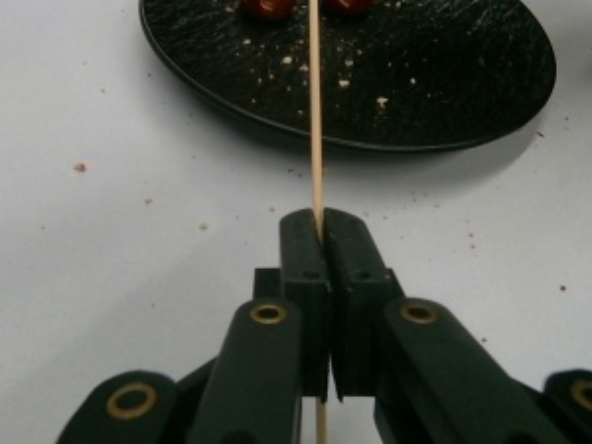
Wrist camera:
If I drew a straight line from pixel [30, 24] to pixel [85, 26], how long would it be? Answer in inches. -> about 1.1in
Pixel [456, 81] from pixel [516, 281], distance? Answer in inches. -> about 4.1in
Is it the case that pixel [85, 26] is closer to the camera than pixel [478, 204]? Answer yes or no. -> no
